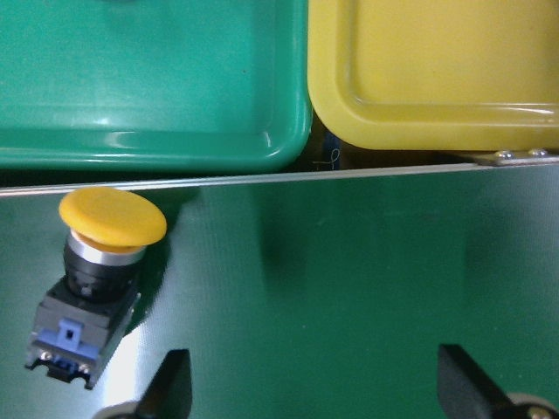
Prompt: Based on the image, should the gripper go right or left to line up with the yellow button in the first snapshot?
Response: left

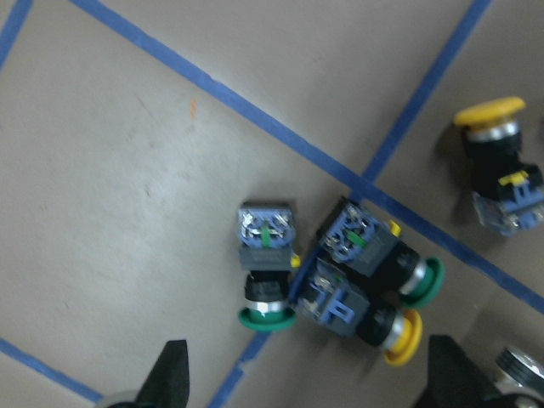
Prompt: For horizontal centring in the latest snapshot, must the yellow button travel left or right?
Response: left

